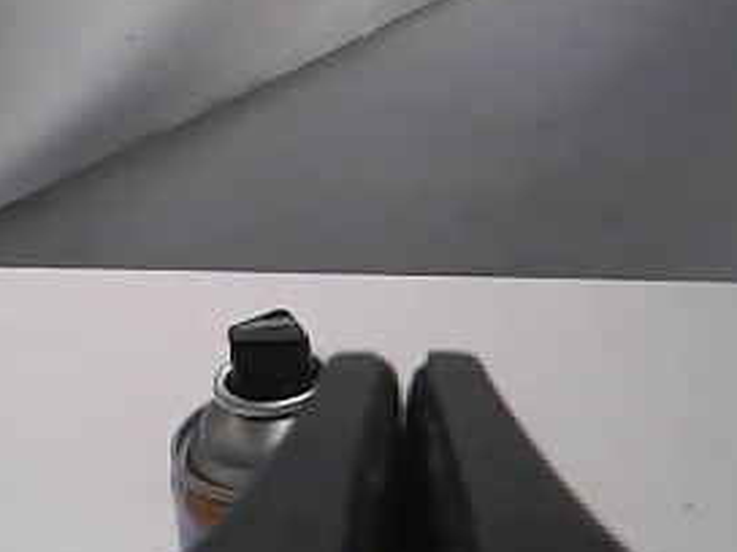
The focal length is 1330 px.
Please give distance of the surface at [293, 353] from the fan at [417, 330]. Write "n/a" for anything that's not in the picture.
n/a
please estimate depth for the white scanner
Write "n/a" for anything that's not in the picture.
n/a
How far are the spray can at [223, 464] and the surface at [513, 396] from each other? Write "n/a" for anything that's not in the picture.
Approximately 312 mm.
From this vantage point, how far off is the surface at [337, 263]?
Approximately 1128 mm.
